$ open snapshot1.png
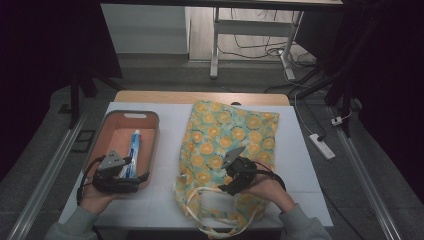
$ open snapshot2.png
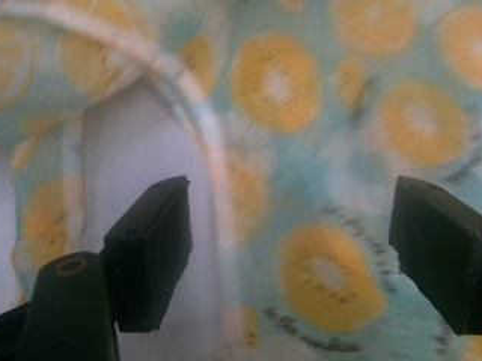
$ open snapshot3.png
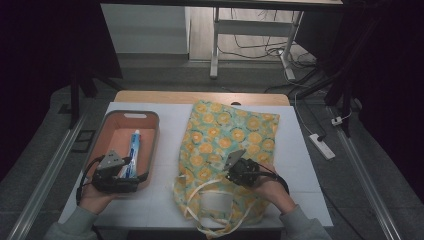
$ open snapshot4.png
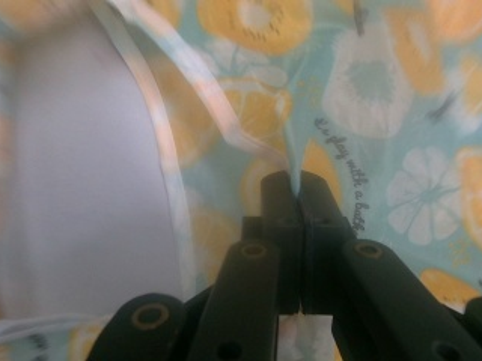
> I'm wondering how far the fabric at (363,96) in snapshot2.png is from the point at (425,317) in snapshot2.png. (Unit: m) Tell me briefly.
Roughly 0.106 m in a straight line.
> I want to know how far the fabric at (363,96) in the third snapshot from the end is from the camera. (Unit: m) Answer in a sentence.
That's 0.159 m.
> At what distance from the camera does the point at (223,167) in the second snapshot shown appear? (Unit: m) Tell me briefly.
Estimated at 0.152 m.
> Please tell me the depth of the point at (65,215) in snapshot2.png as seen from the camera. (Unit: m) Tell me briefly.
Approximately 0.154 m.
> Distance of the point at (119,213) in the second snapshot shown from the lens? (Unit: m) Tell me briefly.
0.154 m from the camera.
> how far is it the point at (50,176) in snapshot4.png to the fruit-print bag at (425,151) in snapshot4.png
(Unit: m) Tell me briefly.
Best guess: 0.166 m.
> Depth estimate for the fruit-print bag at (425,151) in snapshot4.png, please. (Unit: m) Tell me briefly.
Roughly 0.150 m.
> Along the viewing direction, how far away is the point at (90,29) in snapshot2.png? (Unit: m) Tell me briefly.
About 0.135 m.
